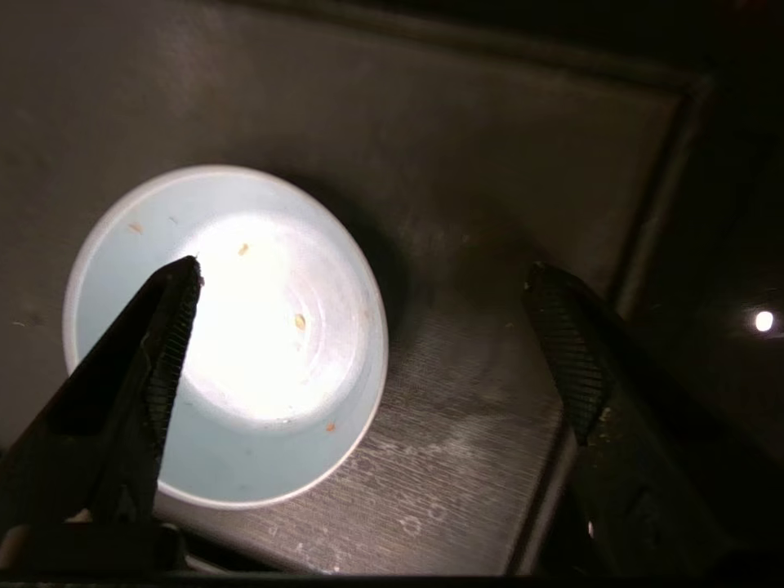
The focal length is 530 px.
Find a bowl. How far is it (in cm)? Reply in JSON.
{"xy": [284, 372], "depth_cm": 23.3}
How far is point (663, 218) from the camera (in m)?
0.199
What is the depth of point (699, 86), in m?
0.194
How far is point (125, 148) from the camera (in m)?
0.244
